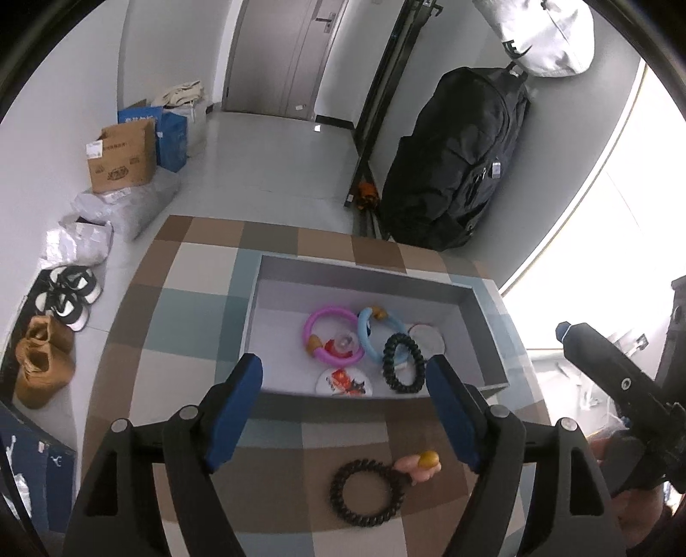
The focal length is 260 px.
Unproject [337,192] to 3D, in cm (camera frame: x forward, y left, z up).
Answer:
(124.8, 2.4, 49.6)

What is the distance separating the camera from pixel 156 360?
158 millimetres

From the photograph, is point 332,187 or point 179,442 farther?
point 332,187

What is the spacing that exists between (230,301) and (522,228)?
47.7 cm

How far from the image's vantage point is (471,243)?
1.768 feet

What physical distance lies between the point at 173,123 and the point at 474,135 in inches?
46.54

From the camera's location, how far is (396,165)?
1.877 feet

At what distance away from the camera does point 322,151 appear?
5.166 ft

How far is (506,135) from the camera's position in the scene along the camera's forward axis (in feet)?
1.11

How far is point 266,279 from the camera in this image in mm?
192

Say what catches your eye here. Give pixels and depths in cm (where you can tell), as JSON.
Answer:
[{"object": "grey open box", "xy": [467, 296], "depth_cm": 22.0}, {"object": "checkered table", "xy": [180, 309], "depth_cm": 19.2}, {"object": "black backpack", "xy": [455, 159], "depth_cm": 39.5}, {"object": "black coil hair tie", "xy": [403, 364]}, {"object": "blue ring", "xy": [365, 339]}, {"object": "white disc", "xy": [427, 339], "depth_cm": 24.1}]

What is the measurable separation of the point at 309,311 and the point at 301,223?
851 millimetres

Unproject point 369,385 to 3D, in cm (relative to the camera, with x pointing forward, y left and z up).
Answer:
(19.2, -2.1, -7.1)

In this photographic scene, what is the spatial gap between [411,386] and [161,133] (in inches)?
48.16

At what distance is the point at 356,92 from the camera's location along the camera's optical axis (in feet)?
5.95

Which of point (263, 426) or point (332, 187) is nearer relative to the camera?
point (263, 426)

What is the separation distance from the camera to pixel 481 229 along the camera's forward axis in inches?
19.82
